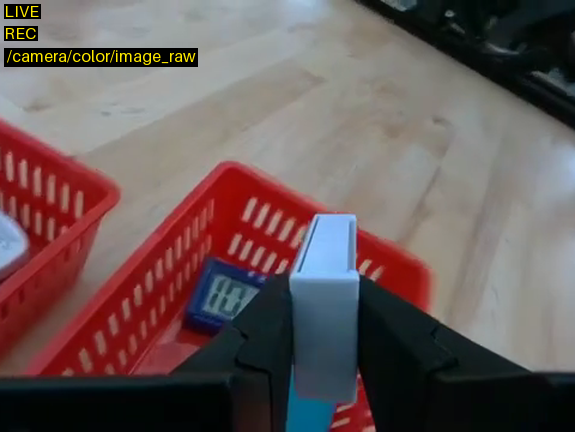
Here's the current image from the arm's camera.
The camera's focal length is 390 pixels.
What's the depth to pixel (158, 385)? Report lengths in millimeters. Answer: 35 mm
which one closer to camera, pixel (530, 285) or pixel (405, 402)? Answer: Pixel (405, 402)
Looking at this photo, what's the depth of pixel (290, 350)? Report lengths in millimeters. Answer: 84 mm
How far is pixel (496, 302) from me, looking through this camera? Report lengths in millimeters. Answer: 279 mm
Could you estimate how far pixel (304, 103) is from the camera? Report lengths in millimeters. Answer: 363 mm
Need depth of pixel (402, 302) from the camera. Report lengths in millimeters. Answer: 86 mm
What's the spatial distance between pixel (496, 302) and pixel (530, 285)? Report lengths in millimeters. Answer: 48 mm
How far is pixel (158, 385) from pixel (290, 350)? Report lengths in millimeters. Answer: 53 mm
